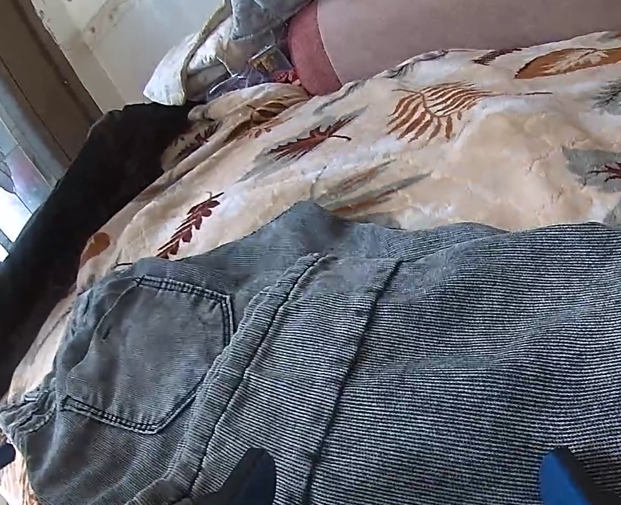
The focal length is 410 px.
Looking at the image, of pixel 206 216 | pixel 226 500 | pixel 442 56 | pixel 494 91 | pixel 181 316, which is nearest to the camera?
pixel 226 500

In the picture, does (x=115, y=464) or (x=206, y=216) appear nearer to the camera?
(x=115, y=464)

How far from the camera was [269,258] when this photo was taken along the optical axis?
0.265 meters

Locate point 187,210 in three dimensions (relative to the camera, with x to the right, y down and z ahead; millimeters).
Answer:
(-155, -57, 495)

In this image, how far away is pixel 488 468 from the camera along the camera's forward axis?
0.096 m

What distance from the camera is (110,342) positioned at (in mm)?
253

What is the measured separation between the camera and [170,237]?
1.490 feet

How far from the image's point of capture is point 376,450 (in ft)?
0.394

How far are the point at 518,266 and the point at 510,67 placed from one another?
35.4cm

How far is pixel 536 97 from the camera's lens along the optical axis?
272 millimetres

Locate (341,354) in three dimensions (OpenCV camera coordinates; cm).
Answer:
(1.2, 4.0, 15.7)

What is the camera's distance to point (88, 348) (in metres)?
0.258

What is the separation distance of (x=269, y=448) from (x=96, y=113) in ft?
4.779

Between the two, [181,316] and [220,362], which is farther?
[181,316]

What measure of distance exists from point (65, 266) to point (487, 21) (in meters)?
0.743

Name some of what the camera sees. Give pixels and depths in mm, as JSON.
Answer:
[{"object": "grey-blue jeans", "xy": [431, 377], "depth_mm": 130}]

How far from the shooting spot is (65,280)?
0.589 meters

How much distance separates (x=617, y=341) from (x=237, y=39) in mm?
795
